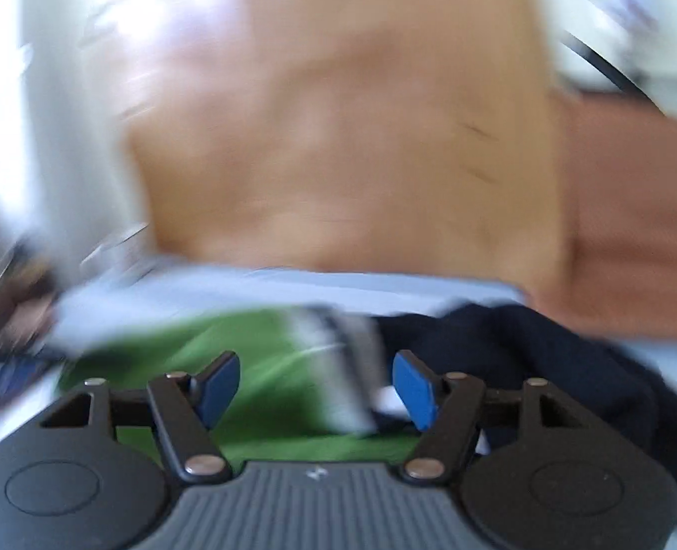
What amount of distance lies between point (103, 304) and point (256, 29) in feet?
1.834

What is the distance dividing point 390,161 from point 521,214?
0.556 feet

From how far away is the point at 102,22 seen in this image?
1.721ft

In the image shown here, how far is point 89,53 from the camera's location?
1.859 ft

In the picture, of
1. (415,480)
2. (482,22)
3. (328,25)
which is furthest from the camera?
(328,25)

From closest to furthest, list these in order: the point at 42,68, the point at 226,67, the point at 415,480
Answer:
the point at 415,480
the point at 226,67
the point at 42,68

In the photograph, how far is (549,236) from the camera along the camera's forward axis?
36.8 cm

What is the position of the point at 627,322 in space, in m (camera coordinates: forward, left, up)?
(0.317, -0.320, -0.053)

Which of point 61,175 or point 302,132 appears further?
point 61,175

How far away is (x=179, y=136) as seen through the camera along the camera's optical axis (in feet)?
1.786

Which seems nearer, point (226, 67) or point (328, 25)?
point (328, 25)

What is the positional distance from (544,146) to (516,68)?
0.092 m

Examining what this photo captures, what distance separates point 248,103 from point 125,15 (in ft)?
1.236

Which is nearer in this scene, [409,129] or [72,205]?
[409,129]

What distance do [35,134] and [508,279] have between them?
3.216 ft

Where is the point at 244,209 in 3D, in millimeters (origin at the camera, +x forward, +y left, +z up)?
(553, 144, 101)

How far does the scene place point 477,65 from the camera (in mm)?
349

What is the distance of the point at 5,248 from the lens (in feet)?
2.227

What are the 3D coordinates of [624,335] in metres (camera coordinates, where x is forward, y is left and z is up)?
(0.299, -0.299, -0.064)

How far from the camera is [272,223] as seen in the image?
54.1 cm

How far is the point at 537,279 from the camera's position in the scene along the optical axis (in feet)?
1.263

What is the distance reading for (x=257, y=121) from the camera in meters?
0.484

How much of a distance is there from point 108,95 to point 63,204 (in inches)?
12.05
